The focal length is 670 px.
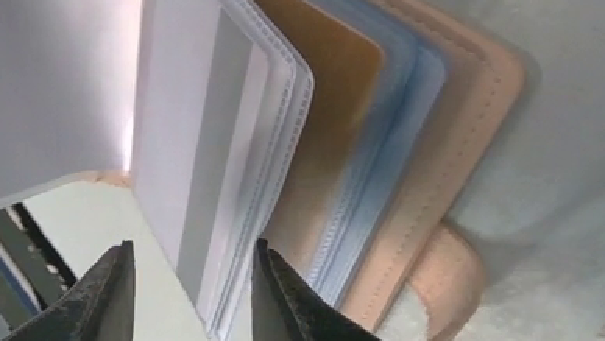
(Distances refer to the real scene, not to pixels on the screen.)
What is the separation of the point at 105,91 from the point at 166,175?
0.03m

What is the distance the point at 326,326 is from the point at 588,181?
0.186 feet

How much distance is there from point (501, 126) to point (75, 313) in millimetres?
83

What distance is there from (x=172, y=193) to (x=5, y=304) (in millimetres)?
269

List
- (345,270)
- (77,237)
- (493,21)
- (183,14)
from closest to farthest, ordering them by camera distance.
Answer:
(493,21)
(183,14)
(345,270)
(77,237)

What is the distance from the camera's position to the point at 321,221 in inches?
6.41

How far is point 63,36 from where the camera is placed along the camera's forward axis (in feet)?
0.52

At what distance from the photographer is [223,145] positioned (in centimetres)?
14.6

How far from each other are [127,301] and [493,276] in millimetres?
76

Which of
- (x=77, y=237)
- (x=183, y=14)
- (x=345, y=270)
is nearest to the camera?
(x=183, y=14)

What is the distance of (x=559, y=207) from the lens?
0.13 meters

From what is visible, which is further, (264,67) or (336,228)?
(336,228)

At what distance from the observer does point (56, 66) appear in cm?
16.3

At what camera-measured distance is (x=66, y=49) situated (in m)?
0.16

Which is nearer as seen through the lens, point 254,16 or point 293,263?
point 254,16

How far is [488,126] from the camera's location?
0.13m

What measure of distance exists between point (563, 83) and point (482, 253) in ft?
0.14

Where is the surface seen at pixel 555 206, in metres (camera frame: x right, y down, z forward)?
(0.045, 0.007, 0.131)

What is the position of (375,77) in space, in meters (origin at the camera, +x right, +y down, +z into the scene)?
(0.014, -0.018, 0.137)

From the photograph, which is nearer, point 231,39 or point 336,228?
point 231,39

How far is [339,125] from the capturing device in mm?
146

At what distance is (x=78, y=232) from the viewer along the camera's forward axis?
0.921ft

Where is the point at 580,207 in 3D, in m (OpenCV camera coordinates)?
(0.049, 0.007, 0.128)
